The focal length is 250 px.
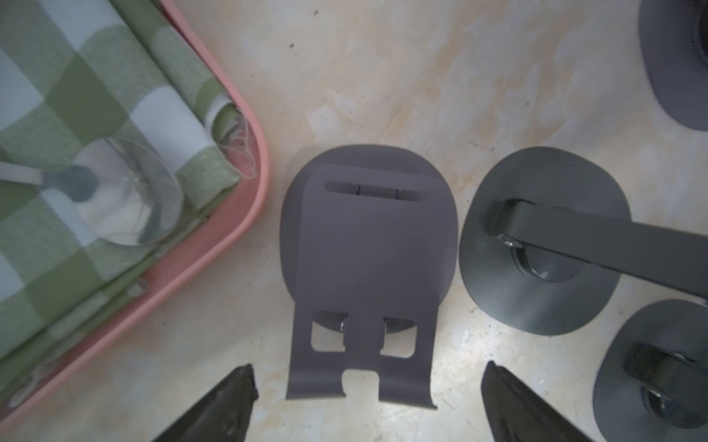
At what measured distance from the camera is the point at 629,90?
0.380 ft

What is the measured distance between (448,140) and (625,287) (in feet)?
0.364

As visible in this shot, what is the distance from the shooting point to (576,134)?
0.116m

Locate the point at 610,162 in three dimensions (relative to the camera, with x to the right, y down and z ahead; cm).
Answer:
(11.8, -3.2, 11.8)

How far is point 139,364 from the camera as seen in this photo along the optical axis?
11.1cm

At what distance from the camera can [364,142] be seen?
0.111 metres

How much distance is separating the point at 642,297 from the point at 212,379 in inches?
8.29

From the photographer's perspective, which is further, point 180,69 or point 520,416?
point 180,69

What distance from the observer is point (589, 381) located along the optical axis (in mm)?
123

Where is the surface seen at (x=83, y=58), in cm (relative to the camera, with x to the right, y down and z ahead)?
(-10.0, -6.0, 8.9)

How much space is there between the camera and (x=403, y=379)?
97mm

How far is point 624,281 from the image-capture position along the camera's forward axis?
0.121m

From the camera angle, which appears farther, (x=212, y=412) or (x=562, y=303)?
(x=562, y=303)

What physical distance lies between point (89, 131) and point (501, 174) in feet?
0.549

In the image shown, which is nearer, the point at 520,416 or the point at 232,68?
the point at 520,416

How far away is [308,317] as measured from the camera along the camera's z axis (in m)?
0.096

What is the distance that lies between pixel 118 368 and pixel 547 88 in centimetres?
22.8

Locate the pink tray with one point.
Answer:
(249, 214)
